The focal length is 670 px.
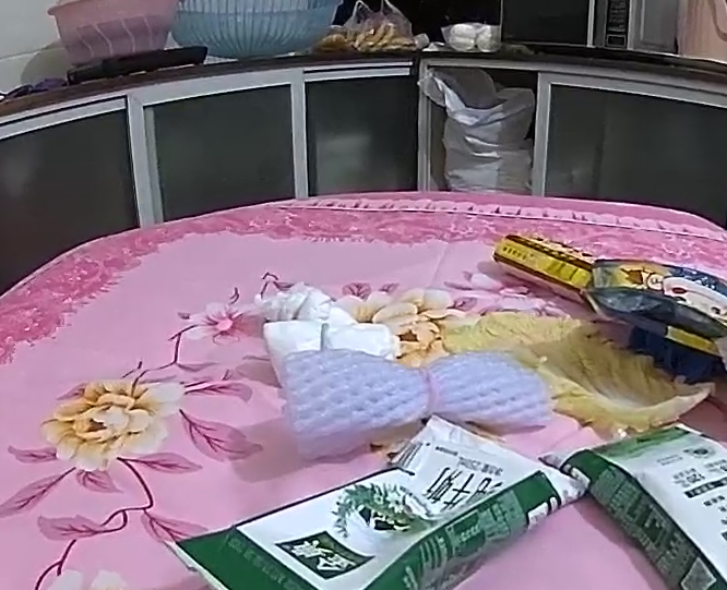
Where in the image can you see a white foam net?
[407,396]

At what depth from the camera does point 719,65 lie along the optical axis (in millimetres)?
1539

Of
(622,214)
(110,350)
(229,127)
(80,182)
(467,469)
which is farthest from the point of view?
(229,127)

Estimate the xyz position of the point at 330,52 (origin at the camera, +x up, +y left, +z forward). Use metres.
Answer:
(0.707, 0.116, 1.868)

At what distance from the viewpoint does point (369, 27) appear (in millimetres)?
2014

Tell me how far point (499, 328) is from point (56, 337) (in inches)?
13.70

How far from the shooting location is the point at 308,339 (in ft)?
1.35

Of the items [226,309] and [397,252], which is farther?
[397,252]

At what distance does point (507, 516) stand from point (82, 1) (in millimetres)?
1654

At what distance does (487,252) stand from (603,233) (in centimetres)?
16.8

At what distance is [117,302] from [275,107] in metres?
1.28

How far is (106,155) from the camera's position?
4.820 ft

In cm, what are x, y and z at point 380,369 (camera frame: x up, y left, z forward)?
(-3.6, -0.8, 32.6)

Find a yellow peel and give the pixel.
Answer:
[593,374]

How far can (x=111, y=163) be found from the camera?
148.2cm

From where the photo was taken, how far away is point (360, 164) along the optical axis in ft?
6.65

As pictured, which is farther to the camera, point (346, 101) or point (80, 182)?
point (346, 101)

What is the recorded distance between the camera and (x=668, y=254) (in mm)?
671

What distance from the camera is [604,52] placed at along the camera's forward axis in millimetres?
1672
